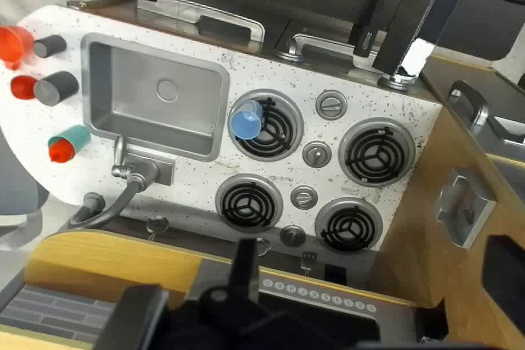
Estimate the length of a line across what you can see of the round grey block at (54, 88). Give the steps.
True size ~ 7.2 cm
Endpoints: (36, 98), (75, 78)
Size in pixels = sqrt((75 - 36)**2 + (98 - 78)**2) = 44 px
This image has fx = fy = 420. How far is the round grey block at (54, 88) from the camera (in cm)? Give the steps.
Distance from the camera = focal length * true size / size in pixels = 420 * 7.2 / 44 = 68.7 cm
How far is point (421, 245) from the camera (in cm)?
63.9
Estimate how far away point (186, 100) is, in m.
0.785
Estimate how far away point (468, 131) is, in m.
0.578
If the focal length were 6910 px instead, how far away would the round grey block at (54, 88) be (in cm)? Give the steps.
Distance from the camera = focal length * true size / size in pixels = 6910 * 7.2 / 44 = 1130.7 cm
